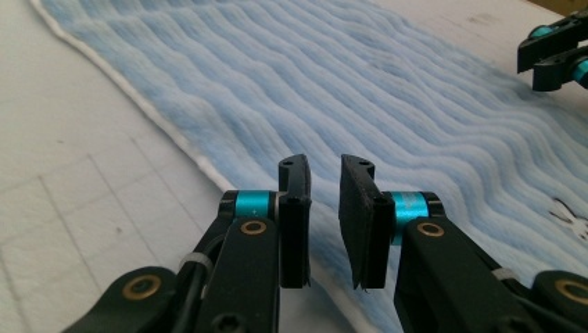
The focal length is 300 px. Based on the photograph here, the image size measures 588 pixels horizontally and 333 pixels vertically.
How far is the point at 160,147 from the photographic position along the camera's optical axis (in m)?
0.149

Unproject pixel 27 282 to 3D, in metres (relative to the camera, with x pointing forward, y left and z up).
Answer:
(0.102, 0.091, -0.040)

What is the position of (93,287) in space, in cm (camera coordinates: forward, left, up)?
(10.5, 7.0, -4.2)

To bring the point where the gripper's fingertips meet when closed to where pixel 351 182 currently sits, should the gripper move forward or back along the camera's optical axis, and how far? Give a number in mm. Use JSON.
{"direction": "back", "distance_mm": 22}

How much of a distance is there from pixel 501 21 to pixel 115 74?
408 millimetres

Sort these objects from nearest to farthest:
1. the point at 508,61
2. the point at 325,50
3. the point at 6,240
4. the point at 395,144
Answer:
the point at 6,240, the point at 395,144, the point at 325,50, the point at 508,61

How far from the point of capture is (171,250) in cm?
11.8

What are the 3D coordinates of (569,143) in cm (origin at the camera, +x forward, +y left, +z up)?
(20.7, -19.0, 1.6)

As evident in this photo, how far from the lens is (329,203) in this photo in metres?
0.132

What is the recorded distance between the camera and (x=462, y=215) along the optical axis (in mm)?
152

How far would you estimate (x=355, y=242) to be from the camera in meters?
0.086

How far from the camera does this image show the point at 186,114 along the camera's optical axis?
0.167 meters

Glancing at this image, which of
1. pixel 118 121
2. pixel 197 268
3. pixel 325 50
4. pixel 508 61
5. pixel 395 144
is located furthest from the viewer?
pixel 508 61

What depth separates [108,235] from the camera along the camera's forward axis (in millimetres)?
117

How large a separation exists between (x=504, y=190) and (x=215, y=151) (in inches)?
6.37

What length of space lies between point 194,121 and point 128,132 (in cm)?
3.3

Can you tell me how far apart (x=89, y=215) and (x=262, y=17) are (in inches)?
8.23

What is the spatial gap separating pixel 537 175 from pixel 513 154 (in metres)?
0.018

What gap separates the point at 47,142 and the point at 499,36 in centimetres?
40.4

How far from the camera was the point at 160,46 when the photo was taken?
0.204 meters

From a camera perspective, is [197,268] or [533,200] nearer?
[197,268]

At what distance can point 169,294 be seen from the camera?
0.052m

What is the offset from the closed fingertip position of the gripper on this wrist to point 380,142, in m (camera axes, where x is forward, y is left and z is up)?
(0.065, -0.042, 0.022)

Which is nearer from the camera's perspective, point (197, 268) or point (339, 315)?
point (197, 268)

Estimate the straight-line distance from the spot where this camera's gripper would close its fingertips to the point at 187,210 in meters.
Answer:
0.059

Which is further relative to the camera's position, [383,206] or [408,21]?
[408,21]

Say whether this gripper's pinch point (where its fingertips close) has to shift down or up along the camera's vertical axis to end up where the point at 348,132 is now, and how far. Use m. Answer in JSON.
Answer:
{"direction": "up", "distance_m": 0.028}
